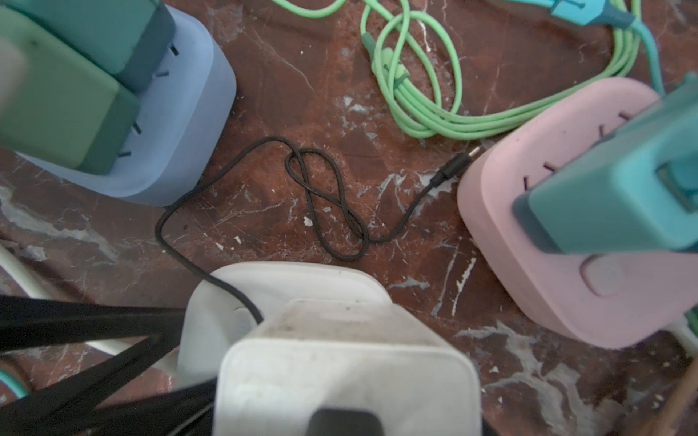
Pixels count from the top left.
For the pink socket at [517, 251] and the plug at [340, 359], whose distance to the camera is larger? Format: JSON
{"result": "pink socket"}
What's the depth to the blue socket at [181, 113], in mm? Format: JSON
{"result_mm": 122}
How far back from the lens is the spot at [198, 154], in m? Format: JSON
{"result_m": 0.137}
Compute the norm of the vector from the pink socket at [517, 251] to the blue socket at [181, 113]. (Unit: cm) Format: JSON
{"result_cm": 16.9}
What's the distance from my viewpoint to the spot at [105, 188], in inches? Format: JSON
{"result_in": 4.7}
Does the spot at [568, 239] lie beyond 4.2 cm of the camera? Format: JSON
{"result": true}
